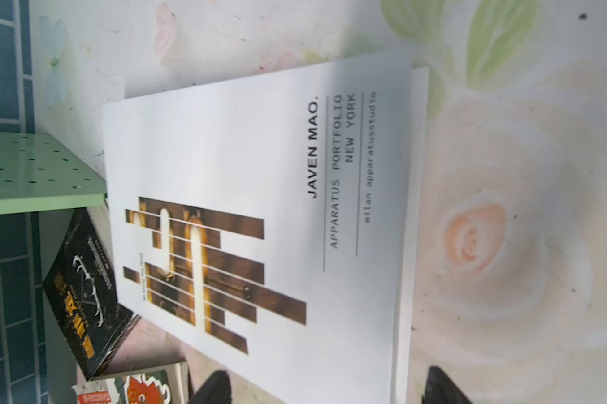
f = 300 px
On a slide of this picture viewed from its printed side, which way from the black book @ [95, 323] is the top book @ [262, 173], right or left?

right

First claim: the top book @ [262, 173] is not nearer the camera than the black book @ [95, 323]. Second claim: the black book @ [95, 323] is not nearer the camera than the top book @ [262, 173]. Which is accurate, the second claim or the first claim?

the second claim

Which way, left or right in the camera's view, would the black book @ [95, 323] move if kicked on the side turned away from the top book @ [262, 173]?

right

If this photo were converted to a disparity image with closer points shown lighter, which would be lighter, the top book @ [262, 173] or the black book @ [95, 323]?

the top book

